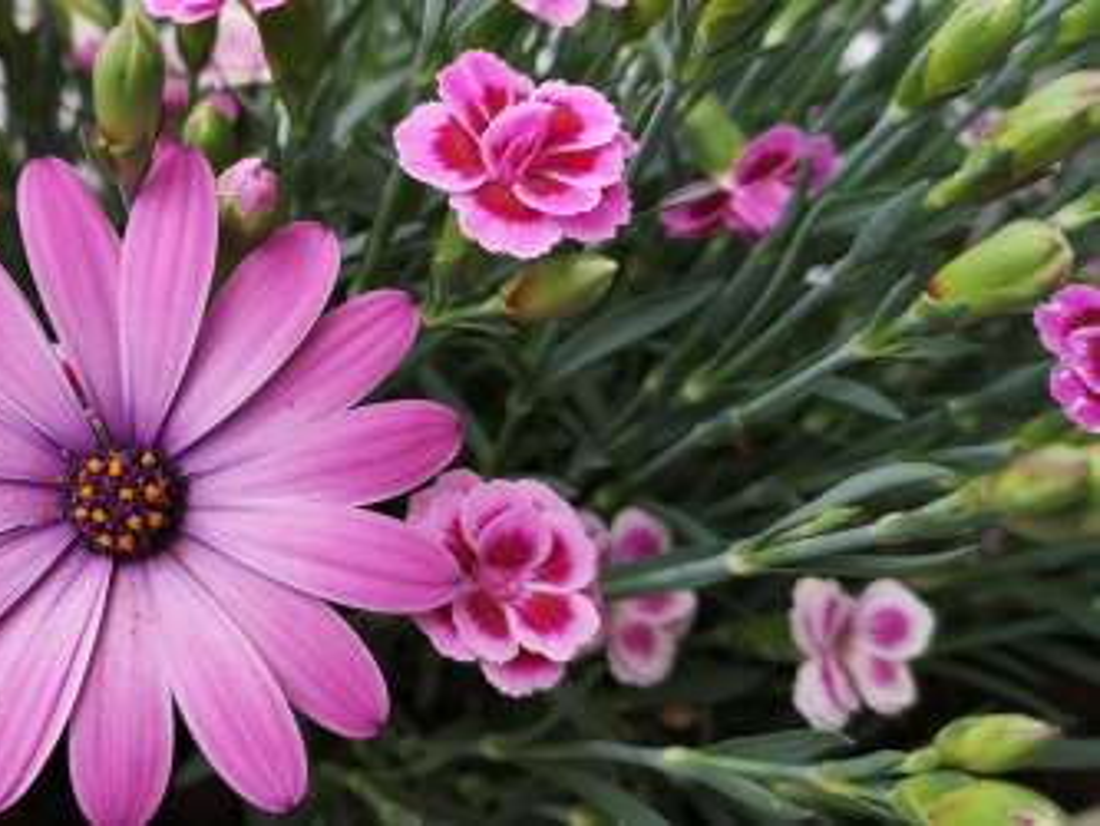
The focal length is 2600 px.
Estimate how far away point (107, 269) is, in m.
0.266
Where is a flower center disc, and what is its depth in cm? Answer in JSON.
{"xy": [123, 500], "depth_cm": 27.4}
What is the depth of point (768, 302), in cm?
30.6
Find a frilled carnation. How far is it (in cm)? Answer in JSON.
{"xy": [520, 156], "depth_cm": 26.1}
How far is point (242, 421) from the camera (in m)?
0.270
